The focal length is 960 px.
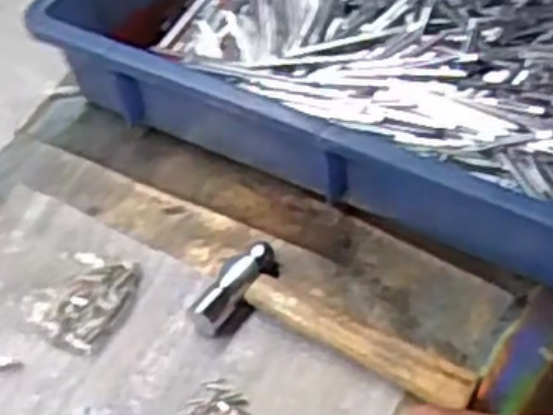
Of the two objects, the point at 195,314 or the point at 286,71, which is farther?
the point at 286,71

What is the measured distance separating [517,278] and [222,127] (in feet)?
0.636

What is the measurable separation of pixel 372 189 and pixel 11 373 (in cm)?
21.7

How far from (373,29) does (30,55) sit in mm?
232

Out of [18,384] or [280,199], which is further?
[280,199]

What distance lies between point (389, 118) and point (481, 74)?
69 mm

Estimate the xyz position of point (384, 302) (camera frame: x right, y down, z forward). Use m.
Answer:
(0.061, 0.053, 0.535)

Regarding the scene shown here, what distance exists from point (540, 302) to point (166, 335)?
8.15 inches

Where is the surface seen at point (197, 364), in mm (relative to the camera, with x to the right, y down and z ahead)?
(-41, 83, 522)

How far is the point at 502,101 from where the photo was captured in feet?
1.845

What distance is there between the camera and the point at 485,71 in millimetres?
584

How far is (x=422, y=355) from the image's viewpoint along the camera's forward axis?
0.488 meters

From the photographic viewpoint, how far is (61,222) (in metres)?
0.578

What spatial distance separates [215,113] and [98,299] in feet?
0.404

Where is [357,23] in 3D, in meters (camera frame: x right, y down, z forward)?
(0.055, -0.125, 0.644)

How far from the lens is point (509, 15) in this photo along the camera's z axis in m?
0.606

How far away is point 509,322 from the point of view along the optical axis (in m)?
0.516

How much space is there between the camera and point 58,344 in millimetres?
534

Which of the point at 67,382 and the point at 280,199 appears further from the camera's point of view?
the point at 280,199

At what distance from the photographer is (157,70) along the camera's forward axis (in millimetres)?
554

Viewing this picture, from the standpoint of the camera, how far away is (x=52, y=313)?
54.3 centimetres
